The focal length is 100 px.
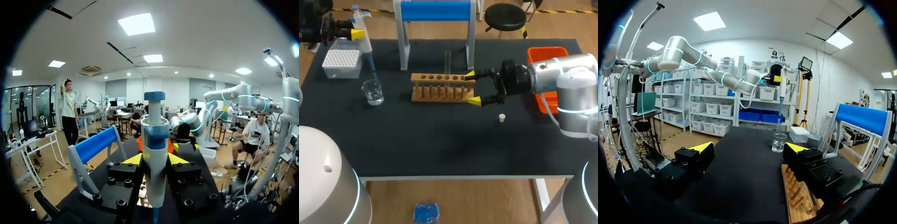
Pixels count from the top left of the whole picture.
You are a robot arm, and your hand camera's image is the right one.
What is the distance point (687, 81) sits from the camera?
2225mm

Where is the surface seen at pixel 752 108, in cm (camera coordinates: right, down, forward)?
(5.8, -3.3, 244.9)

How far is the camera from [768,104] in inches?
93.89

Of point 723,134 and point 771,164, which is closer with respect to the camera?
point 771,164

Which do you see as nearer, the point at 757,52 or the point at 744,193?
the point at 744,193

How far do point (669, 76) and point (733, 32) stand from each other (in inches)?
95.49

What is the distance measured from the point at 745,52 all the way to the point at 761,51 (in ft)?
1.396

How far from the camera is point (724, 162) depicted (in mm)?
330

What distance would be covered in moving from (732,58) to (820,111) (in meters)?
2.634

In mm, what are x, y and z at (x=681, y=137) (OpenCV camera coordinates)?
(-1538, 634, 1773)

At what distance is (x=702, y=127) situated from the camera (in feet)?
6.820

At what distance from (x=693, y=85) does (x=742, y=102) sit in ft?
4.324

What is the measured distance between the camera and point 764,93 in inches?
69.41

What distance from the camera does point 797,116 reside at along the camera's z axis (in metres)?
1.694

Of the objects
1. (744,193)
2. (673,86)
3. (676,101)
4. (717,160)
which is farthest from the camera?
(676,101)

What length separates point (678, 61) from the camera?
0.355 metres

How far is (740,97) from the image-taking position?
6.263 ft

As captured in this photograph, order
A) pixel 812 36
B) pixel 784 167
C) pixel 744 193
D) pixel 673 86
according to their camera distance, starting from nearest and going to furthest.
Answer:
pixel 744 193
pixel 784 167
pixel 812 36
pixel 673 86

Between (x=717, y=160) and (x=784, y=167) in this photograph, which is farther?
(x=717, y=160)

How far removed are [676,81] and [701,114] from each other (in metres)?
1.756

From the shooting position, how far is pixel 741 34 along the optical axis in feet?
6.663

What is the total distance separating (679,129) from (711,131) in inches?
41.46

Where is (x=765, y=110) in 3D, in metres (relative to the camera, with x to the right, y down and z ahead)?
(0.381, 0.024, 2.348)
